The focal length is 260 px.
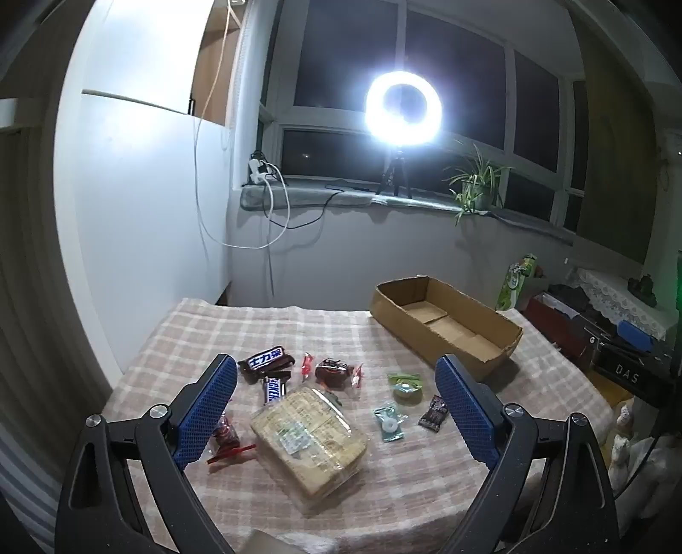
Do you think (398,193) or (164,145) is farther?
(398,193)

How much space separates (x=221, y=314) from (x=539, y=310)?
1.03 meters

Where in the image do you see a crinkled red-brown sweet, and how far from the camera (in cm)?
(334, 371), 32.6 cm

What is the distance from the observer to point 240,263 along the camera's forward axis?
0.87 m

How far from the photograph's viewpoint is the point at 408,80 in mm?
680

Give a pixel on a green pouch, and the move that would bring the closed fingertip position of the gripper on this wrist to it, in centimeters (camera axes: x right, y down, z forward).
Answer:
(405, 385), offset (9.0, 9.8, 18.6)

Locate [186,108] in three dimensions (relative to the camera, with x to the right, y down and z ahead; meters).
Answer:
(-0.307, -0.358, 0.382)

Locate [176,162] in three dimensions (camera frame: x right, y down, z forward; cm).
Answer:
(-31.4, -24.0, 40.8)

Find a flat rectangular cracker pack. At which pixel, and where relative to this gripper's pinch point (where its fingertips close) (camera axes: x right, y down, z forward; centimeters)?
(308, 443), offset (-2.5, 11.3, 8.0)

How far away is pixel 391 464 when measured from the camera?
22.6 centimetres

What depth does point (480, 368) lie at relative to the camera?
11.97 inches

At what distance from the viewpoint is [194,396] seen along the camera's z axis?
0.243 ft

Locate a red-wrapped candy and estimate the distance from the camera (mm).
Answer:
[226,435], 212 mm

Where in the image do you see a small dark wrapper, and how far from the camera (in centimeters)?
[434,413], 28.3 centimeters

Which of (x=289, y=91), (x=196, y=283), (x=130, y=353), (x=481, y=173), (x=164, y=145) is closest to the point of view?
(x=130, y=353)

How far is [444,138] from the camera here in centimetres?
139.0

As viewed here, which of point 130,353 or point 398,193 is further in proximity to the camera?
point 398,193

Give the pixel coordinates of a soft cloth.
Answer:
(212, 328)

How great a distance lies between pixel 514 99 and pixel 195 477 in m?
2.38

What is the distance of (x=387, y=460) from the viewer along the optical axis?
231mm

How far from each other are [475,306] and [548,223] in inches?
77.54

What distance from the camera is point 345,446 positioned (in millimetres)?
208

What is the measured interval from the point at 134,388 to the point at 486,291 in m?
1.18
